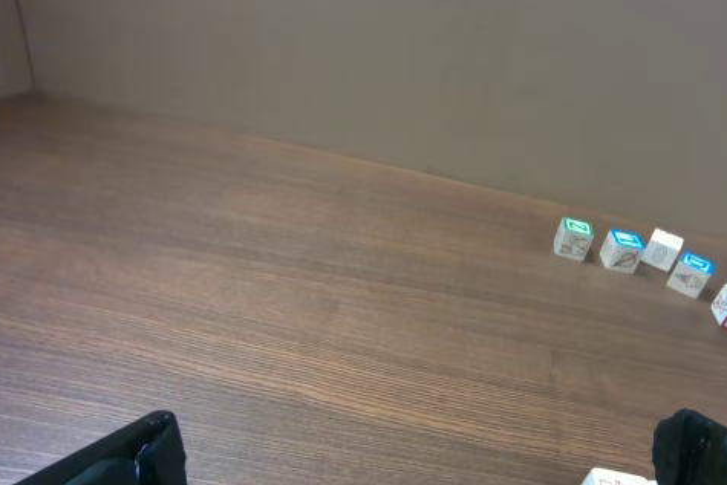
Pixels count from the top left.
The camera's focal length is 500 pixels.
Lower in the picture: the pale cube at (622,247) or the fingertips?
the fingertips
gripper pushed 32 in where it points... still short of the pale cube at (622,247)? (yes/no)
no
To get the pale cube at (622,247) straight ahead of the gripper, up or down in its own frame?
down
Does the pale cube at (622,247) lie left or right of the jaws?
right
